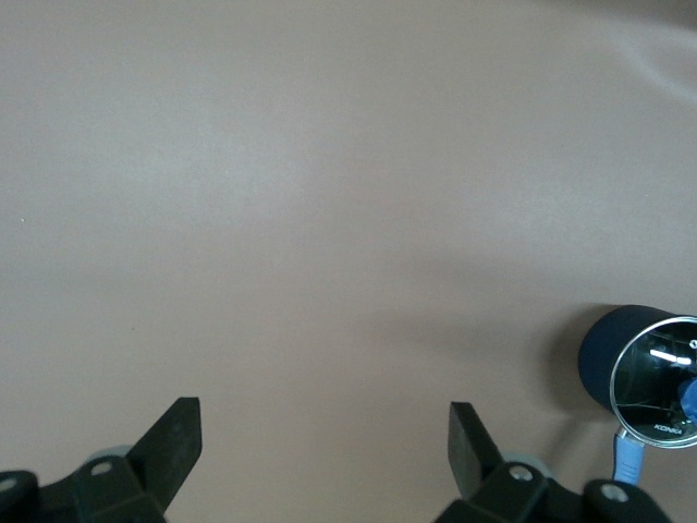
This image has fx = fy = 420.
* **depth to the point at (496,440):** 62.2 centimeters
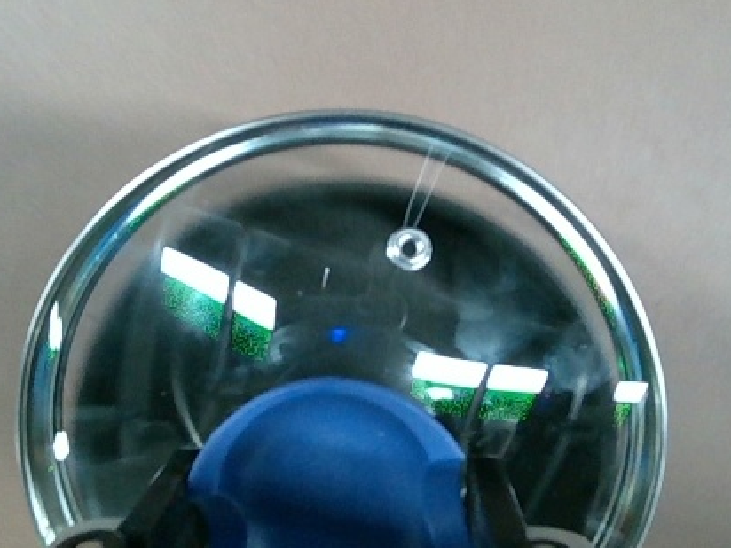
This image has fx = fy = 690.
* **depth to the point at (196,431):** 18.8 centimeters
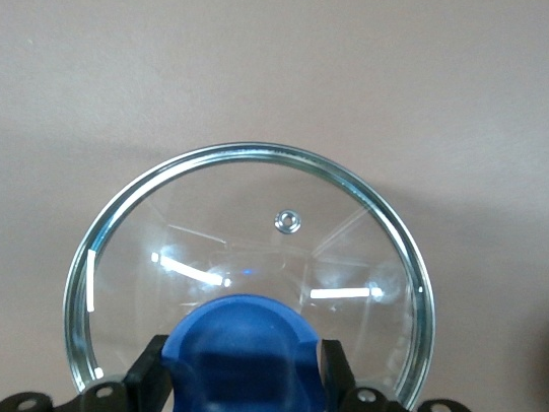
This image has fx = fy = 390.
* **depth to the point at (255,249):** 32.1 centimeters
